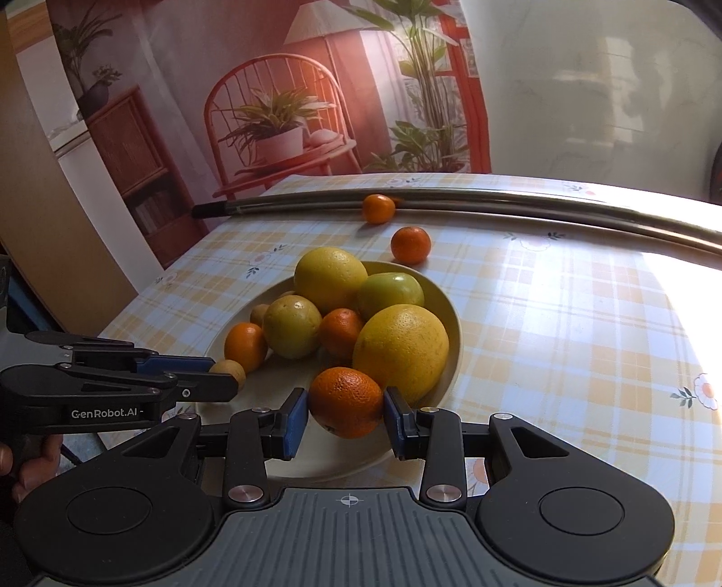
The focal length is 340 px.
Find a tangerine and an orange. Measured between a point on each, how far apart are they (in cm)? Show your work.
Tangerine: pixel (412, 241), depth ≈ 29.9 cm
Orange: pixel (344, 398), depth ≈ 13.3 cm
Offset in the image plane ≈ 11.8 cm
Depth offset = 29.9 - 13.3 = 16.6 cm
Total distance = √(offset in the image plane² + depth offset²) = √(11.8² + 16.6²) = 20.4 cm
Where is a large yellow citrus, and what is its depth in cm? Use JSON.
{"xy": [402, 347], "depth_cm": 17.4}
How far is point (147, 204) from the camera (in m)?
0.868
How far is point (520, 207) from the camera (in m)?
0.311
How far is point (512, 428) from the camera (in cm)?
8.0
